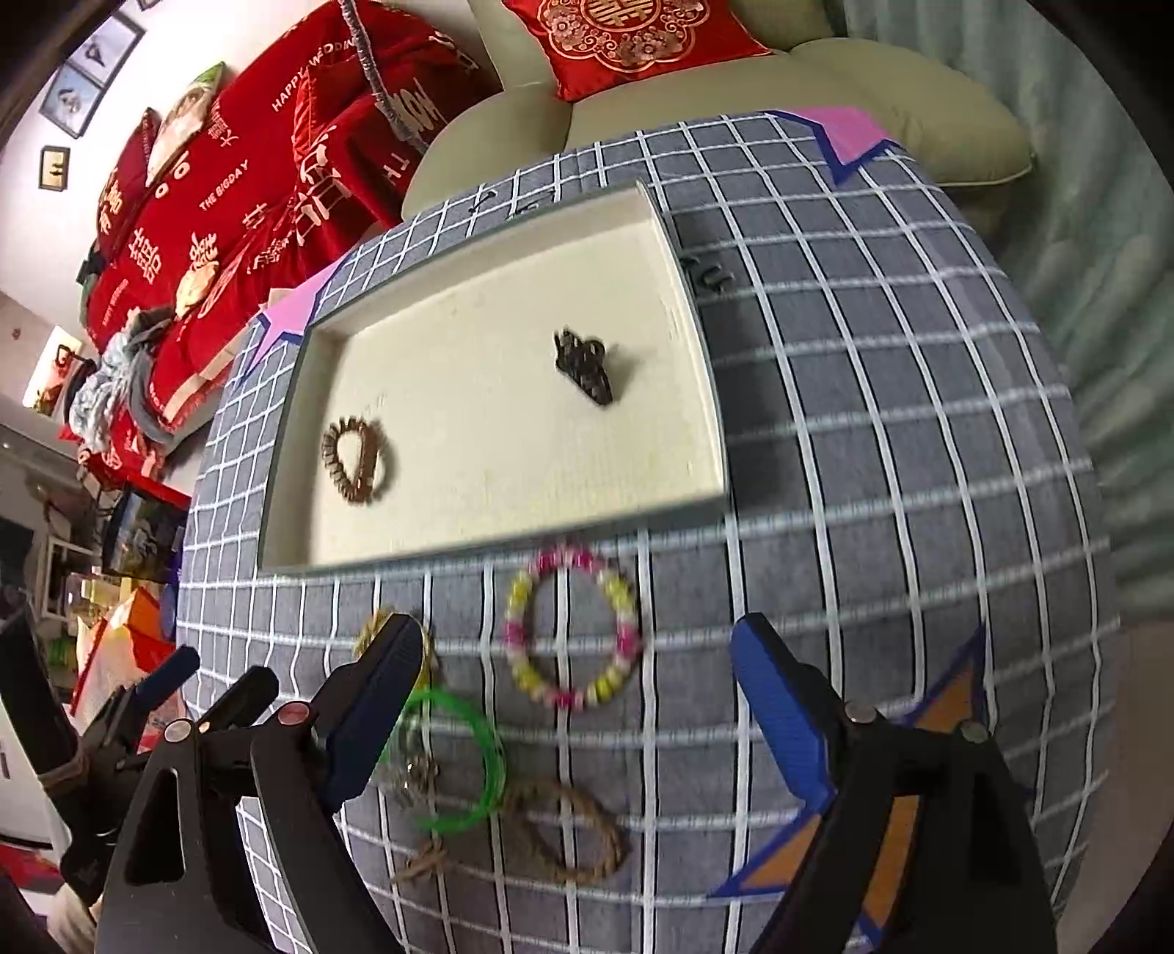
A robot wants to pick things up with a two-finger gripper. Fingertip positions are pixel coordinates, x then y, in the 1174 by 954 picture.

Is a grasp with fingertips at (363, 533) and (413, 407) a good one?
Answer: No

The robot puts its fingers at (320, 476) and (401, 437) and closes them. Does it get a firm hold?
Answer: Yes

